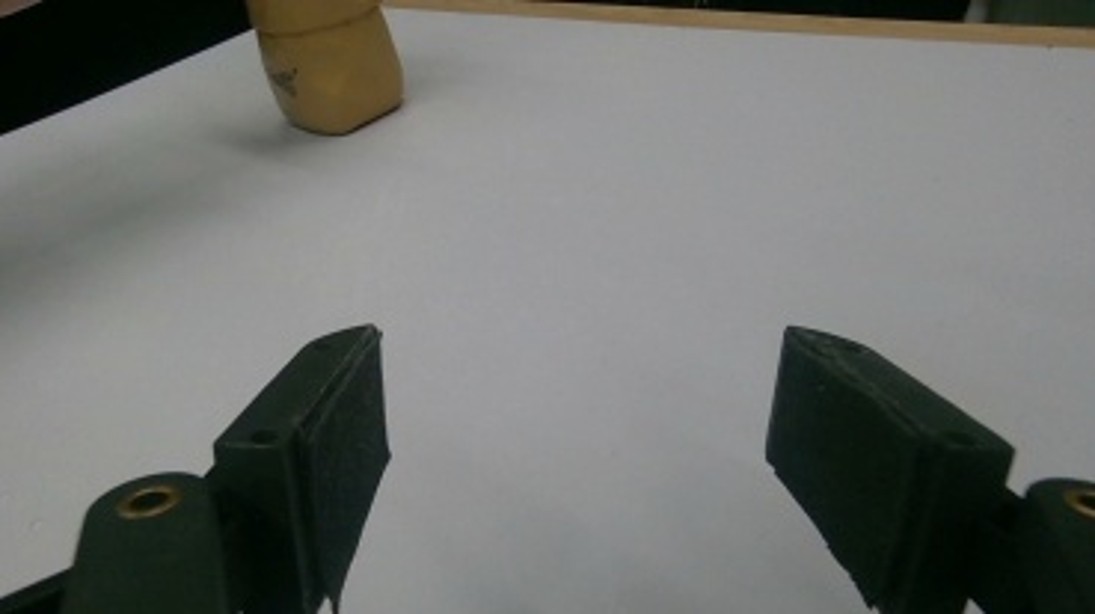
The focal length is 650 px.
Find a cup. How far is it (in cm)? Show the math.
Location: (330, 66)
Endpoints: (268, 75), (392, 42)
Size in pixels = sqrt((392 - 268)**2 + (75 - 42)**2) = 128 px
Real size ~ 7.2 cm
Depth = focal length * real size / size in pixels = 650 * 7.2 / 128 = 36.6 cm
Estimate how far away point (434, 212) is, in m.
0.291
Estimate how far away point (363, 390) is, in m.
0.095
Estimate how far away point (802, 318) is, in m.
0.204
